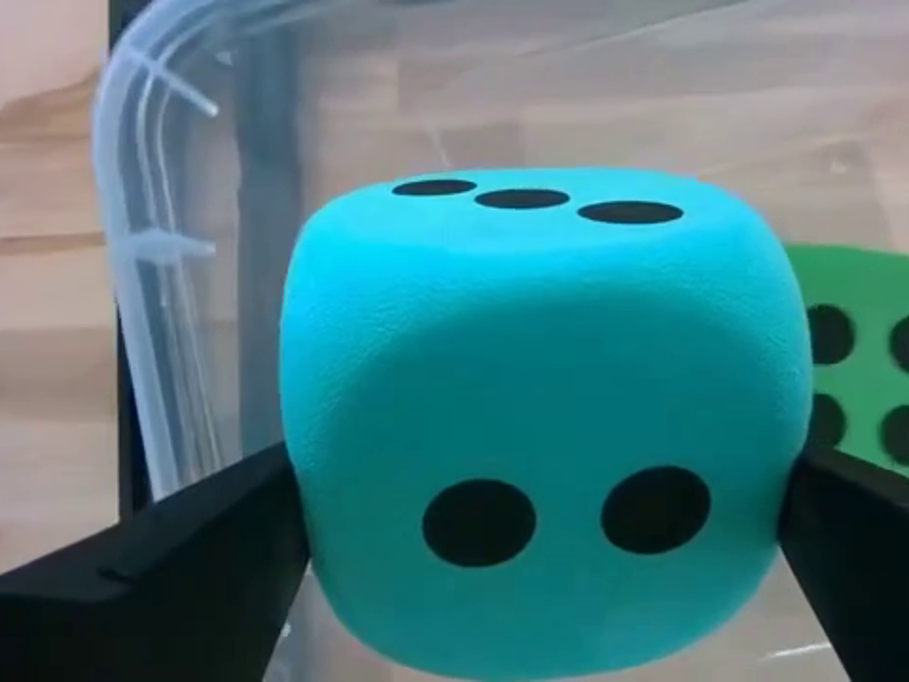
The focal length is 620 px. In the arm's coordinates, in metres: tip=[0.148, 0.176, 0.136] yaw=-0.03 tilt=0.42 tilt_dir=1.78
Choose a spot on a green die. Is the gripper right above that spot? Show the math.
Green die: pixel (904, 328)
Where the gripper would land: (547, 453)
Error right in the image ≈ 0.098 m
Error up in the image ≈ 0.026 m
Image right, in the arm's axes = (cos(yaw), sin(yaw)) = (cos(-0.03), sin(-0.03)) = (1.000, -0.030)
Image up, in the arm's axes = (-sin(yaw), cos(yaw)) = (0.030, 1.000)
Move = error right * image right + error up * image up = 0.098 * (1.000, -0.030) + 0.026 * (0.030, 1.000) = (0.099, 0.023) m
New position = tip + move = (0.148, 0.176) + (0.099, 0.023) = (0.247, 0.199) m
Distance to move = sqrt(0.099^2 + 0.023^2) = 0.102 m
Lined up (within 0.02 m)? 0.102 >= 0.02, so no
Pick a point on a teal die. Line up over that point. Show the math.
Teal die: pixel (550, 360)
Where the gripper would land: (547, 453)
Error right in the image ≈ 0.002 m
Error up in the image ≈ 0.015 m
Image right, in the arm's axes = (cos(yaw), sin(yaw)) = (cos(-0.03), sin(-0.03)) = (1.000, -0.030)
Image up, in the arm's axes = (-sin(yaw), cos(yaw)) = (0.030, 1.000)
Move = error right * image right + error up * image up = 0.002 * (1.000, -0.030) + 0.015 * (0.030, 1.000) = (0.002, 0.015) m
New position = tip + move = (0.148, 0.176) + (0.002, 0.015) = (0.150, 0.191) m
Distance to move = sqrt(0.002^2 + 0.015^2) = 0.015 m
Lined up before the move (within 0.02 m)? 0.015 < 0.02, so yes
